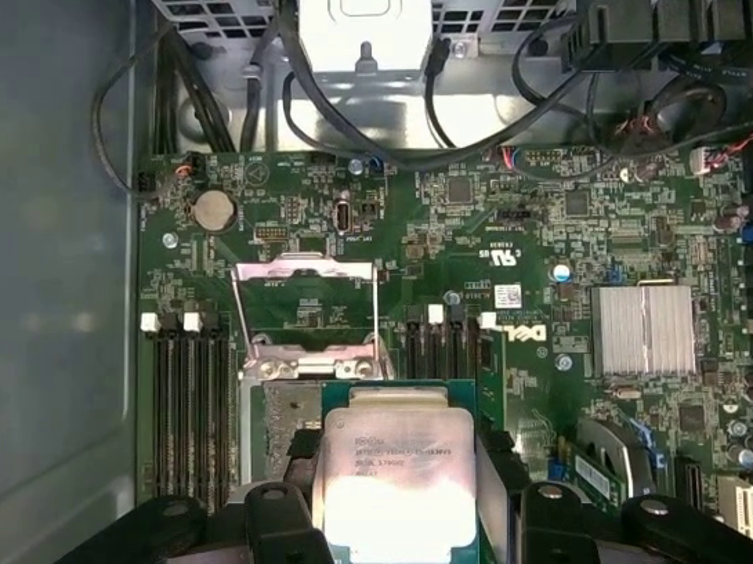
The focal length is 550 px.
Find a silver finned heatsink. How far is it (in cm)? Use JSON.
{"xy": [643, 322], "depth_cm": 25.8}
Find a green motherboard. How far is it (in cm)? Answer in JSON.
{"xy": [496, 249], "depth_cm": 27.3}
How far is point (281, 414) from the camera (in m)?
0.266
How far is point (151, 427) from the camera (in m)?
0.269
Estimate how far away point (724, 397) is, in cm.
26.4
